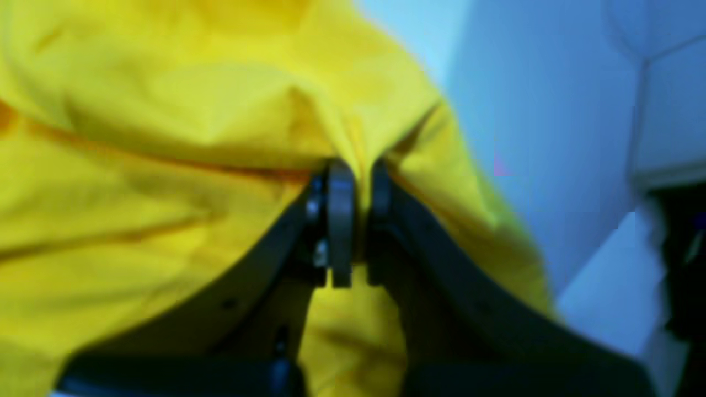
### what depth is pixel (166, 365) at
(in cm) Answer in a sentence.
Pixel (166, 365) is at a depth of 3.8 centimetres.

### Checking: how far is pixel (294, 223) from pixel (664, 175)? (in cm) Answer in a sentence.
Between pixel (294, 223) and pixel (664, 175), the distance is 29.5 centimetres.

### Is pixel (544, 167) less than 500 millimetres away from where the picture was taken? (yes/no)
Yes.

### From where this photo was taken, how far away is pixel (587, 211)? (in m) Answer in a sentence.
Along the camera's viewing axis, pixel (587, 211) is 0.238 metres out.

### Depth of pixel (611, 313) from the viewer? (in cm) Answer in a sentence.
In this image, the depth of pixel (611, 313) is roughly 24.6 centimetres.

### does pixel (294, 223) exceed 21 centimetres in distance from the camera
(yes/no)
No.

